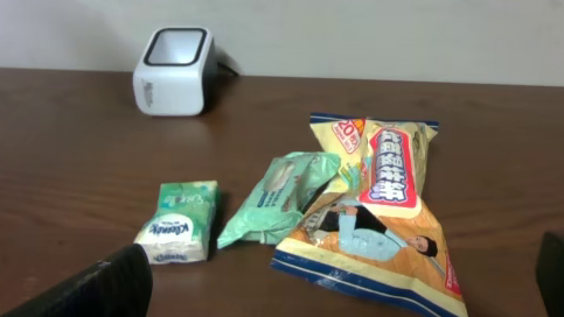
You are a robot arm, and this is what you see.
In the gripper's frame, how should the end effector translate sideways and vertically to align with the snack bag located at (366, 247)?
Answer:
right by 21 mm, down by 110 mm
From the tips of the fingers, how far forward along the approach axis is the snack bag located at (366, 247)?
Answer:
137 mm
